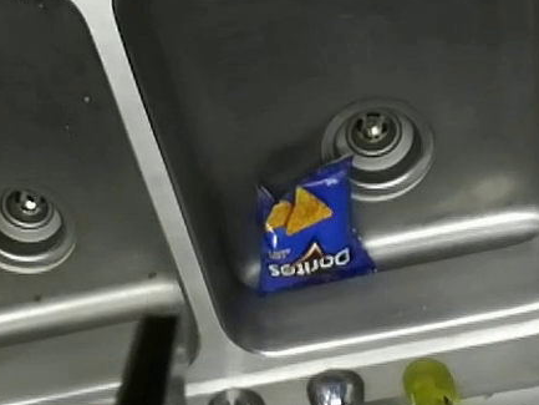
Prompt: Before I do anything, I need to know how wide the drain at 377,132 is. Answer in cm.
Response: around 7.6 cm

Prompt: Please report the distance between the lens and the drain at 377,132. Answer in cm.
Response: around 86.5 cm

